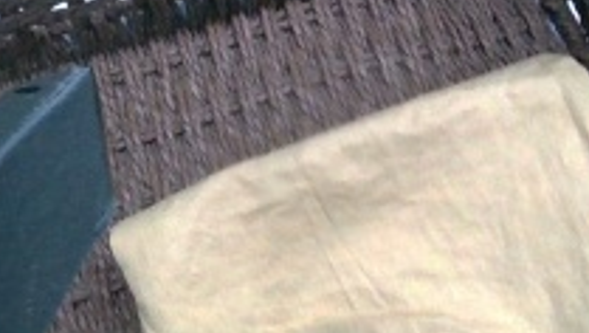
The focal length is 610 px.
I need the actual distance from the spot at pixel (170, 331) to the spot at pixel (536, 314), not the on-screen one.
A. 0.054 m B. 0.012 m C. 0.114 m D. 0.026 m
C. 0.114 m
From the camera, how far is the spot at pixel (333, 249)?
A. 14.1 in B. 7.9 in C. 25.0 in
B. 7.9 in
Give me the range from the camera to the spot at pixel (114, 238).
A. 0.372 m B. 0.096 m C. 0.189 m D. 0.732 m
C. 0.189 m
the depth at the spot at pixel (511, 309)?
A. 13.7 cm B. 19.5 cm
B. 19.5 cm
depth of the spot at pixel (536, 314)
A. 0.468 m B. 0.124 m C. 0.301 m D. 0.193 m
D. 0.193 m
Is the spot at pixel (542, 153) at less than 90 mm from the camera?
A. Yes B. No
B. No
